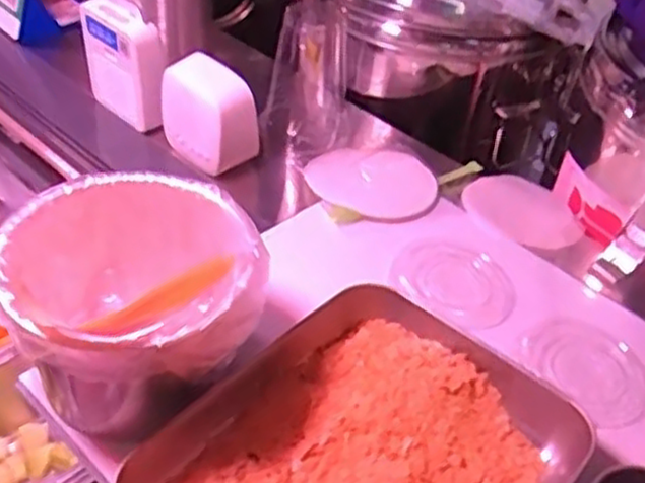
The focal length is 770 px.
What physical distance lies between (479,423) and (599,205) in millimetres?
306

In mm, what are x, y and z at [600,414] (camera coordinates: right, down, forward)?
(197, 123, 555)

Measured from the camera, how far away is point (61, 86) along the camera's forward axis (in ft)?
2.900

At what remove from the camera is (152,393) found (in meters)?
0.482

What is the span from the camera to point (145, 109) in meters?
0.774

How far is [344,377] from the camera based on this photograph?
538mm

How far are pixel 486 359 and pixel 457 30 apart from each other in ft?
1.451

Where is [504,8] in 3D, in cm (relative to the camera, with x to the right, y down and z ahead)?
(18.3, -23.4, 78.5)

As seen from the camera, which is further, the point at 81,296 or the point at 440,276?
the point at 440,276

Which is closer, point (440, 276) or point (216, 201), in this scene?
point (216, 201)

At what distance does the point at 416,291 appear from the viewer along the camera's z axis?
62.9cm

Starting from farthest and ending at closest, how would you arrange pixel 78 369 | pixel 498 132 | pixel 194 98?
pixel 498 132, pixel 194 98, pixel 78 369

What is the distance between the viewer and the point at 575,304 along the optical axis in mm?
615

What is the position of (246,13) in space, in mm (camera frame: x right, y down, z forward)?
(-112, -336, 1132)

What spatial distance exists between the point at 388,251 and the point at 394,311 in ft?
0.308

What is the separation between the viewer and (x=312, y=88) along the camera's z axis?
0.853 meters

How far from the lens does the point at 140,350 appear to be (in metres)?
0.424

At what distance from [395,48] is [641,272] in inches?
14.62

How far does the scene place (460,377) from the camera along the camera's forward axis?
53.2cm

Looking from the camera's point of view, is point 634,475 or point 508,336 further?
point 508,336

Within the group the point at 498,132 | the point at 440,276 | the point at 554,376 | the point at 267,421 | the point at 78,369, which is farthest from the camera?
the point at 498,132

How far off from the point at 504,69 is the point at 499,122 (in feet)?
0.196

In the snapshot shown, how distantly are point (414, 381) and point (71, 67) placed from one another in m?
0.566
